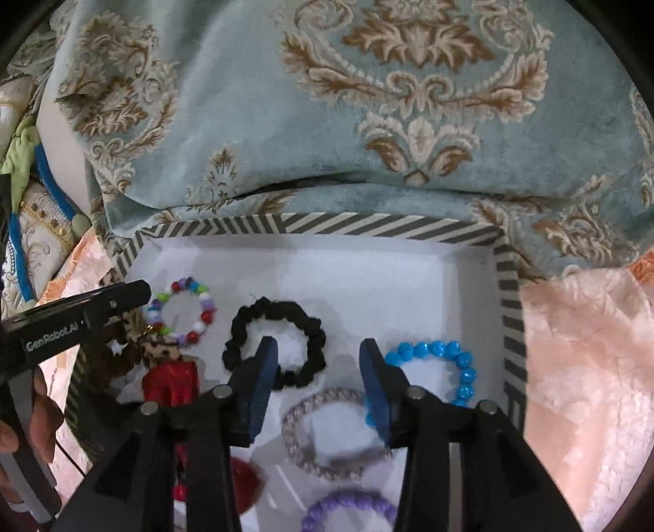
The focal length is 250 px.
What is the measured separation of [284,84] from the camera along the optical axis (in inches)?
5.48

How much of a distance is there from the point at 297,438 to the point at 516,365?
4.76 inches

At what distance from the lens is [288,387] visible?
137 millimetres

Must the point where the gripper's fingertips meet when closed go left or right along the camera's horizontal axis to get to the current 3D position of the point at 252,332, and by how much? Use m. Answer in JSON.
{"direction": "left", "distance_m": 0.043}

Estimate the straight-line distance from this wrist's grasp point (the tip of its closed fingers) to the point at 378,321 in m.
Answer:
0.041

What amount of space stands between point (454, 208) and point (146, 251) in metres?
0.295

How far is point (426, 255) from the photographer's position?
0.155m

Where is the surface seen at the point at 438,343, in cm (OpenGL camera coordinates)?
(6.8, -3.5, -12.3)

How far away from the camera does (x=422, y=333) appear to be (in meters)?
0.134

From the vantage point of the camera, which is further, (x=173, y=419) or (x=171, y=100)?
(x=171, y=100)

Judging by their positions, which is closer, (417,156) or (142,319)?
(417,156)

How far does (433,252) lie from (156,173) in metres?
0.281

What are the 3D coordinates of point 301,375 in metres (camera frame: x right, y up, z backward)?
(-0.008, -0.054, -0.135)

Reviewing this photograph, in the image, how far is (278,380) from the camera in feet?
0.447

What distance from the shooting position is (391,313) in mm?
145

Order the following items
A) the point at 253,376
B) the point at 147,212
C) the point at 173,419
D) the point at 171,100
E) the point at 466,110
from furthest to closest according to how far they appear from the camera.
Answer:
the point at 147,212 → the point at 171,100 → the point at 466,110 → the point at 253,376 → the point at 173,419

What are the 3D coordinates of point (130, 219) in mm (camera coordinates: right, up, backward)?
(-266, 86, -279)

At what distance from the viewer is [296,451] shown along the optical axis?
11.4cm

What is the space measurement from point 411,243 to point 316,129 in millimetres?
102

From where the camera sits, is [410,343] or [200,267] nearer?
[410,343]

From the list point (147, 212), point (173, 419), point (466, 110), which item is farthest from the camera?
point (147, 212)

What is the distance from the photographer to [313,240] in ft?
0.578

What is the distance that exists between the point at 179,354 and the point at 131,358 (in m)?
0.060

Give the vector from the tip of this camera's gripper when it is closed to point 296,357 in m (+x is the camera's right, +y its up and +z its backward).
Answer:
(-0.013, -0.011, -0.017)

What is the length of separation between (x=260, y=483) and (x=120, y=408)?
0.115m

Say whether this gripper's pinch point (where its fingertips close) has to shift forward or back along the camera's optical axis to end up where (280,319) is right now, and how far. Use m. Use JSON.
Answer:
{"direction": "forward", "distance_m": 0.020}

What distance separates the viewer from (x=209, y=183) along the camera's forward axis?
0.705ft
